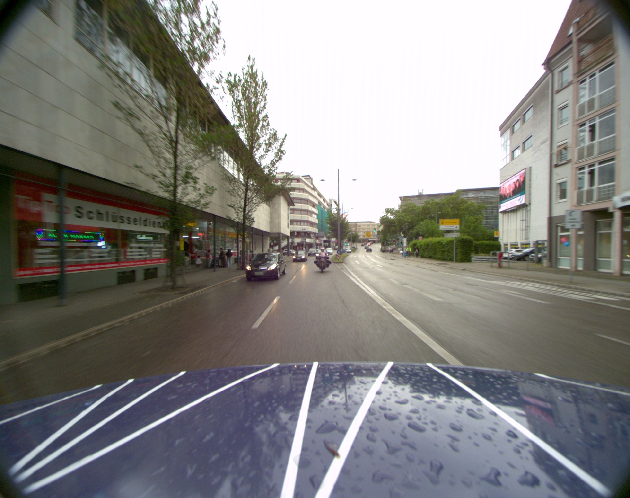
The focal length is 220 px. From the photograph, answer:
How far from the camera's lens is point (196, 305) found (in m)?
7.00

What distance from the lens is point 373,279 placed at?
12190mm

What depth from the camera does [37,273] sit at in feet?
21.5

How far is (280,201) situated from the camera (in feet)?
104

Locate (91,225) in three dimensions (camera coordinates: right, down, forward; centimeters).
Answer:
(-828, -96, 816)

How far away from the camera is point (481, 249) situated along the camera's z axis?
45156 millimetres

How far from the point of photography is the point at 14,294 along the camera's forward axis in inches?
241

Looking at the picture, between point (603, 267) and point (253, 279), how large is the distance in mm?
21930

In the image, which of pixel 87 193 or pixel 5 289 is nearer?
pixel 5 289

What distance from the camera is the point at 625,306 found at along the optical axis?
7251 millimetres

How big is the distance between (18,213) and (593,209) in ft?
86.2

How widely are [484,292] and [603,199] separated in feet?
39.0

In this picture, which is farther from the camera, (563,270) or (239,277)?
(563,270)

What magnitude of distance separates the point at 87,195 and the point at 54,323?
5.22m

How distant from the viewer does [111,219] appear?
890 centimetres

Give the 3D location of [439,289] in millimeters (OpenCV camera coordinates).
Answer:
(5475, 1675, 9828)

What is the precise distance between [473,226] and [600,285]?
47.1m

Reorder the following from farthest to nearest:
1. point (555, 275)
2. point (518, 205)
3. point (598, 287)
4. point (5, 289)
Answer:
point (518, 205), point (555, 275), point (598, 287), point (5, 289)

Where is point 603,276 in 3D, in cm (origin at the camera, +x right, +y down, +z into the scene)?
(1757, 152, 1353)

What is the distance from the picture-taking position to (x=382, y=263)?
86.2 ft

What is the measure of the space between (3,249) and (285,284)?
8587mm

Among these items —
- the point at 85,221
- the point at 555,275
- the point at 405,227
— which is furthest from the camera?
the point at 405,227

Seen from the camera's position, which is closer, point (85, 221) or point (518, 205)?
point (85, 221)
